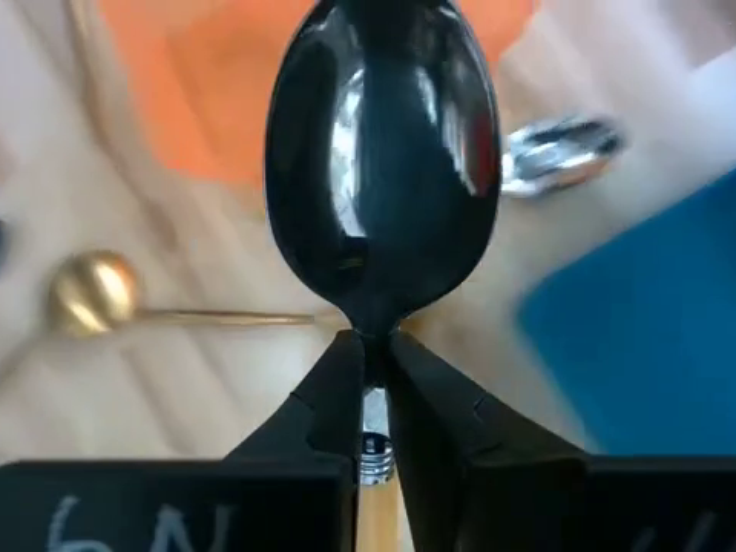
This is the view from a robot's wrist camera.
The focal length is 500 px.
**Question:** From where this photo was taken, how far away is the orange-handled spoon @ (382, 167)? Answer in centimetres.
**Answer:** About 9.6 centimetres from the camera.

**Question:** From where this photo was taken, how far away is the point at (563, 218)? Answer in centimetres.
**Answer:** About 27.5 centimetres from the camera.

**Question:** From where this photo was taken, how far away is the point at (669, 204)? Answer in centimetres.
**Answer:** About 27.3 centimetres from the camera.

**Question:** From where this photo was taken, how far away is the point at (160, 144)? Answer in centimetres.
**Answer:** About 28.7 centimetres from the camera.

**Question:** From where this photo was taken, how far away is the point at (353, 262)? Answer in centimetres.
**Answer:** About 10.0 centimetres from the camera.

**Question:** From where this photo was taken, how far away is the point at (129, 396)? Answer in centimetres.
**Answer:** About 28.0 centimetres from the camera.

